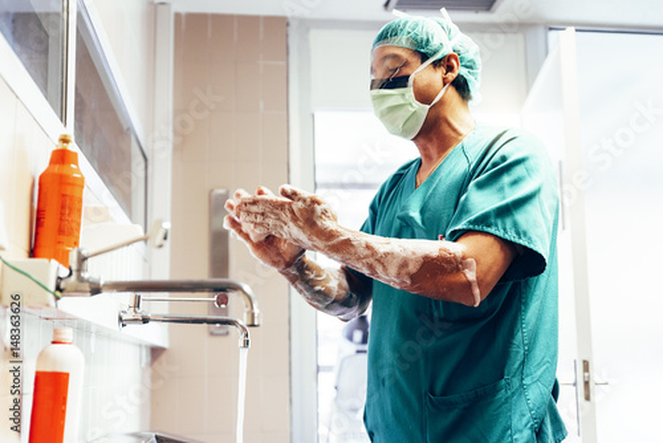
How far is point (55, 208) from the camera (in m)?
0.97
